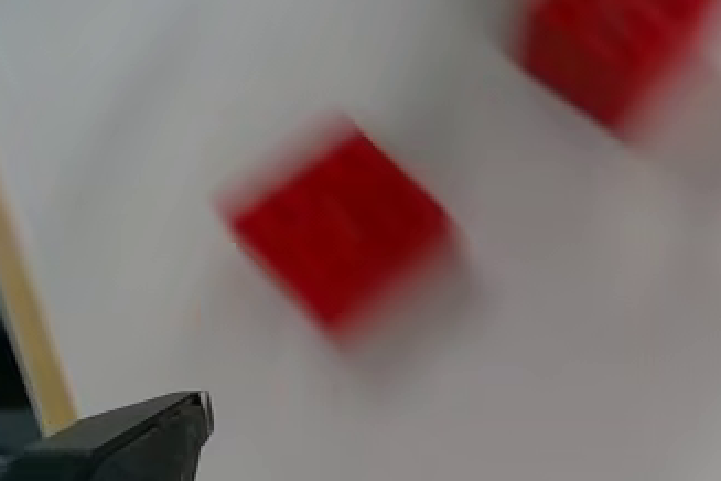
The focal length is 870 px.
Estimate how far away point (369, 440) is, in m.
0.156
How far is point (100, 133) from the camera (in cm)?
18.2
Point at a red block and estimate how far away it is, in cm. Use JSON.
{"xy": [347, 226], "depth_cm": 15.9}
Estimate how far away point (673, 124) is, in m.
0.184
